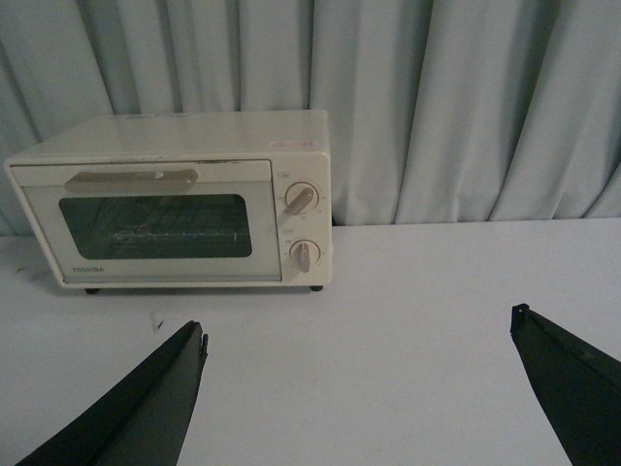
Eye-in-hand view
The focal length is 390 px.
**How far apart are point <58, 379> and point <291, 186> in real space, point to point, in mm?**
about 315 millimeters

**In this photo, does point <531, 329> lie less than 190 millimeters from the point the shot was taken from?**
yep

**I need to know: is point <383, 134> nearer the camera than point <291, 186> is?**
nope

